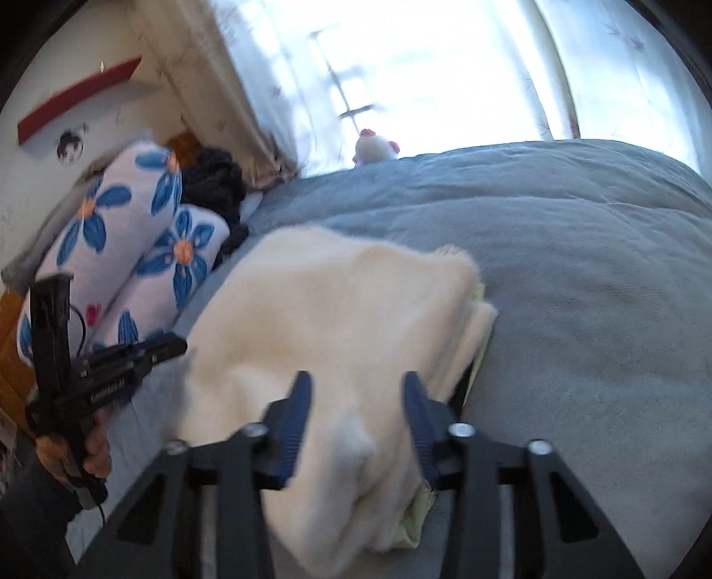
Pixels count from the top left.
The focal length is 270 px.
Q1. Which is farther away in this picture, the point at [451, 218] or the point at [352, 173]?
A1. the point at [352, 173]

Q2. I want the one farther from the camera, the point at [204, 322] or the point at [473, 446].
A2. the point at [204, 322]

Q3. Determine the additional camera distance of the point at [307, 127] over the point at [436, 193].
A3. around 384 mm

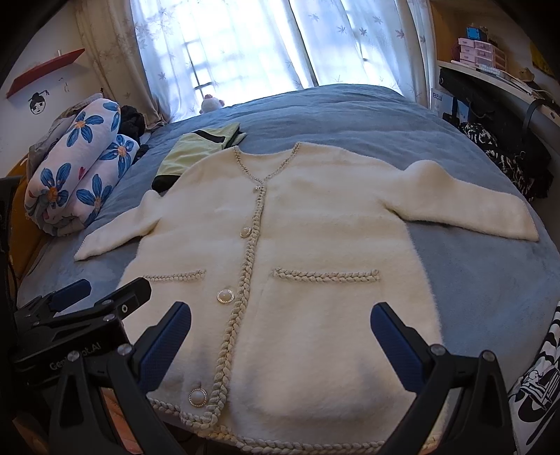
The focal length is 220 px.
Q4. Which is farther away in this picture, the point at [160, 173] or the point at [140, 323]?
A4. the point at [160, 173]

Q5. I want the one farther from the camera, the point at [104, 210] or the point at [244, 401].
A5. the point at [104, 210]

Q6. Determine the additional camera distance of the point at [204, 147] over the point at [102, 232].
A6. around 137 mm

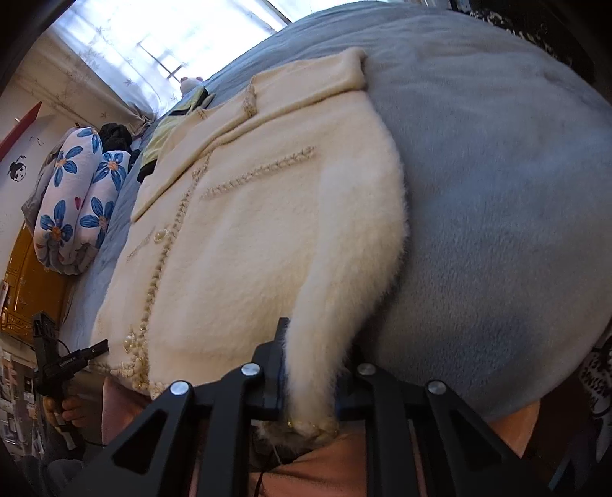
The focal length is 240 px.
Q7. Which is farther away in this picture, the point at [409, 317] or the point at [144, 120]?
A7. the point at [144, 120]

Q8. I want the one farther from the camera, the point at [165, 88] or the point at [501, 249].
A8. the point at [165, 88]

Q9. Determine the additional camera distance of the point at [132, 244] over the point at [327, 143].
A9. around 162 mm

